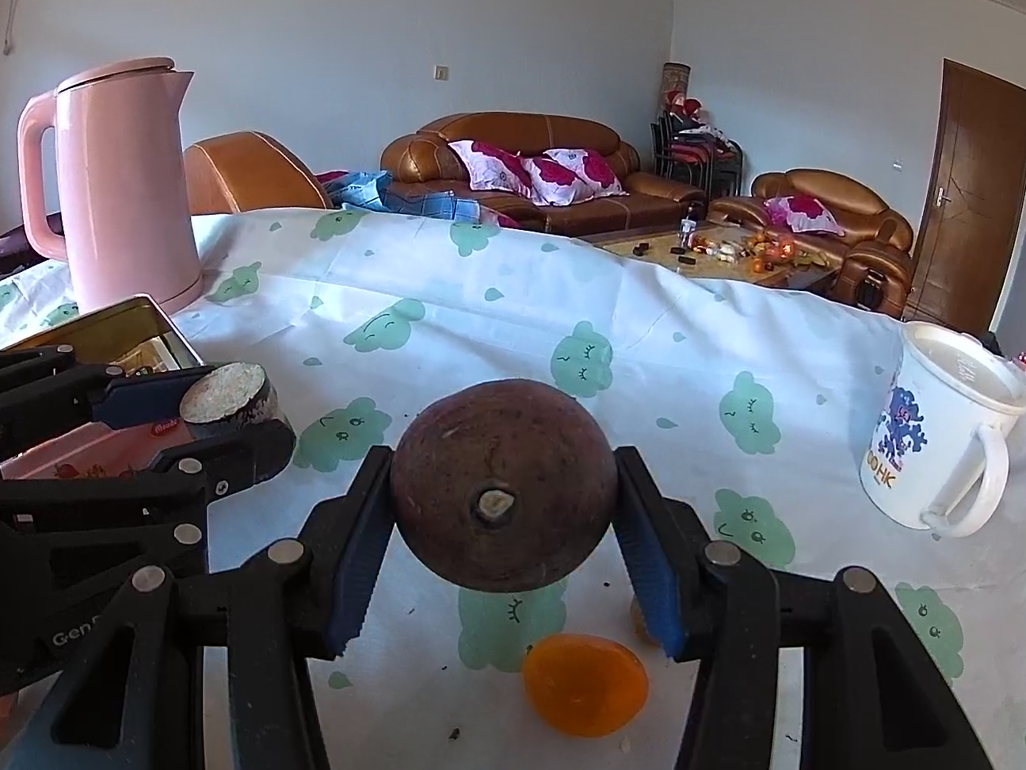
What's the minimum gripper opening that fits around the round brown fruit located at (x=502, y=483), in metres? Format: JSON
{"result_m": 0.047}
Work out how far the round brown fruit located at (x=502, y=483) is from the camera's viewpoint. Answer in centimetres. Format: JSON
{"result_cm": 8.8}
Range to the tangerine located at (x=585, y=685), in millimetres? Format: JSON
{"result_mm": 115}
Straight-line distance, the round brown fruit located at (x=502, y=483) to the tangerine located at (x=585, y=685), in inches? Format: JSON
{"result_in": 3.3}
